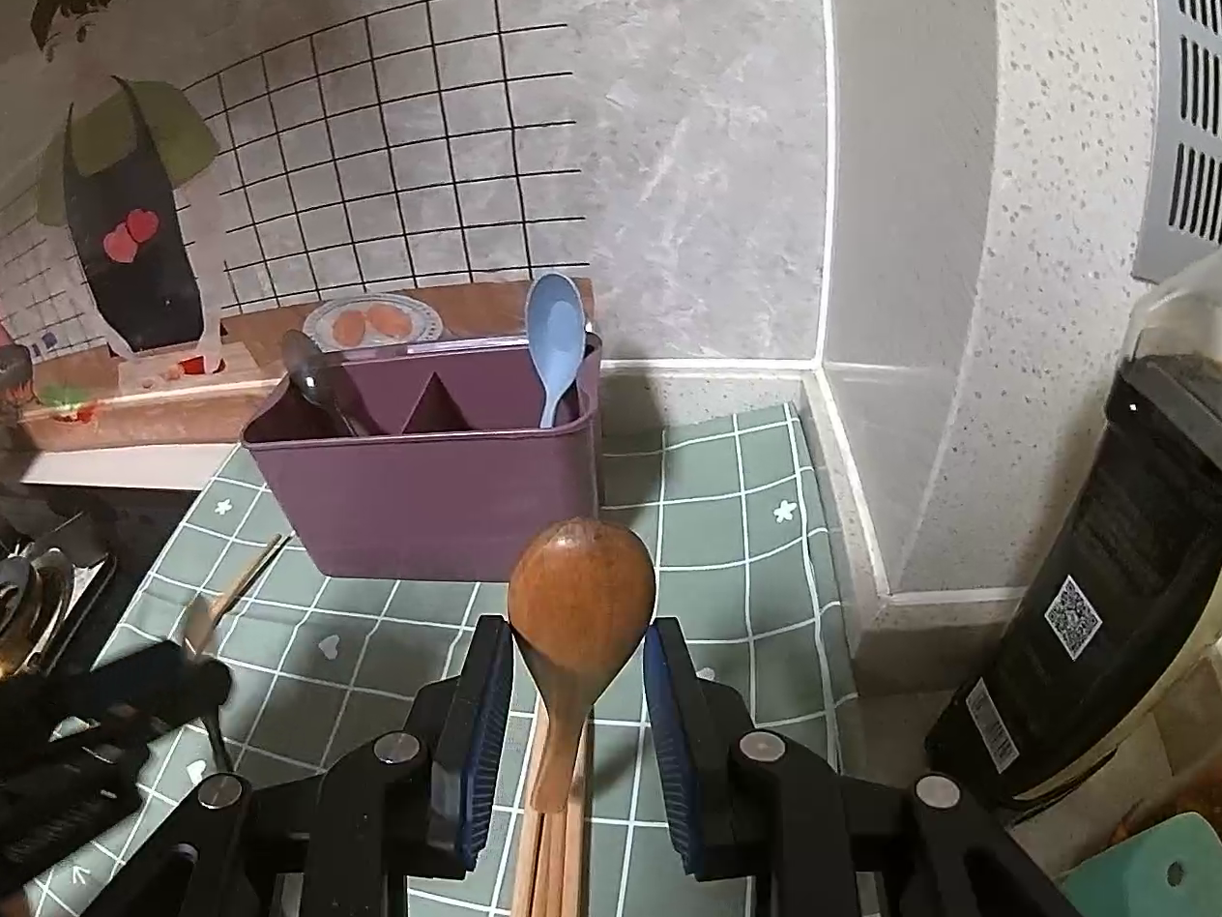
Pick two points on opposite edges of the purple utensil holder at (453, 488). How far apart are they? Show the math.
True size: about 12.9 cm
Opposite edges: (418, 354), (438, 580)
Size in the image = sqrt((438 - 418)^2 + (580 - 354)^2) = 227 px
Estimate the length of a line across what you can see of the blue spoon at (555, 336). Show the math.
True size: about 6.8 cm
Opposite edges: (553, 273), (558, 403)
Size in the image = sqrt((558 - 553)^2 + (403 - 273)^2) = 130 px
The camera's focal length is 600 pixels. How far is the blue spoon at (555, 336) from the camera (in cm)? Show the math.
Distance from the camera = focal length * true size / size in the image = 600 * 6.8 / 130 = 31.4 cm
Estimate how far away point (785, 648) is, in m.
0.261
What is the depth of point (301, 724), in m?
0.263
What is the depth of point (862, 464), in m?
0.276
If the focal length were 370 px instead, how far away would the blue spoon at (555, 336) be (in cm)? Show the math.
Distance from the camera = focal length * true size / size in the image = 370 * 6.8 / 130 = 19.4 cm
